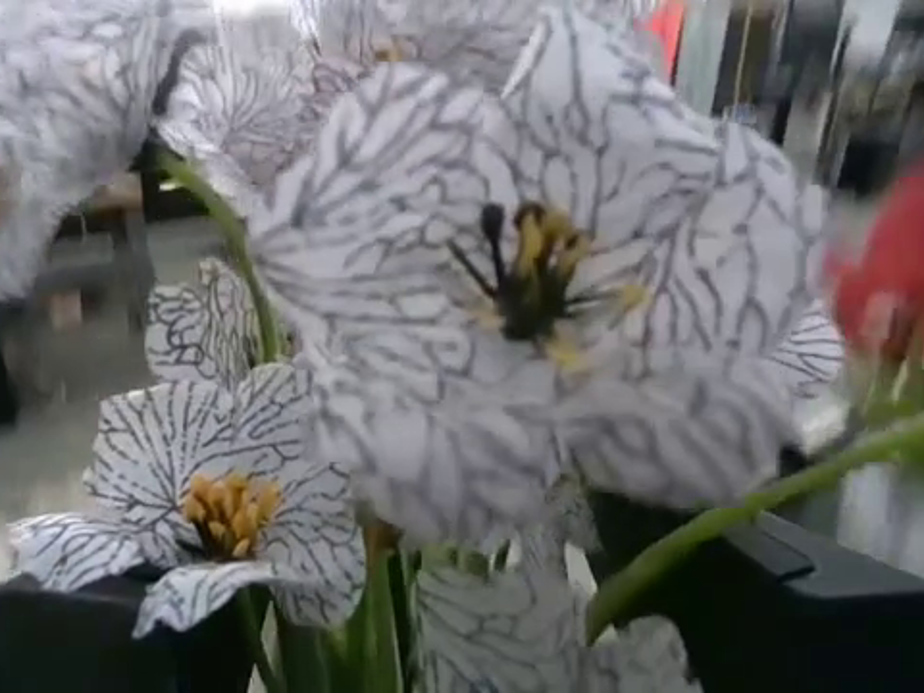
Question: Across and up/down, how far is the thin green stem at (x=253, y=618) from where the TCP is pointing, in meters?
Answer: left: 0.027, down: 0.007

